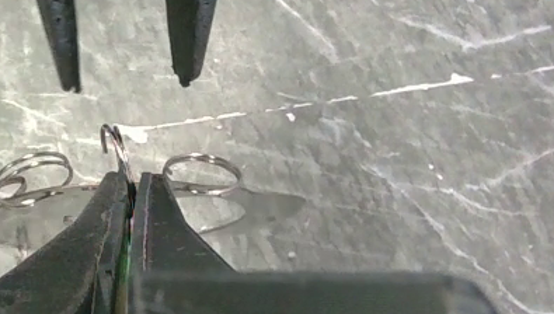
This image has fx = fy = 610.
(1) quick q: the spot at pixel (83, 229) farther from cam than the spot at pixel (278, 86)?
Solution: No
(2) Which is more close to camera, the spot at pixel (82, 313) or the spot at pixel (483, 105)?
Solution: spot at pixel (82, 313)
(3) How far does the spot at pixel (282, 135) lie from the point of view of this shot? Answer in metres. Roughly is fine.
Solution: 0.50
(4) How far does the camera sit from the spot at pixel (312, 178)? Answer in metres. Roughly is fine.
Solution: 0.49
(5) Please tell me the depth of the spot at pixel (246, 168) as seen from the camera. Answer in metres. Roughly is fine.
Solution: 0.48
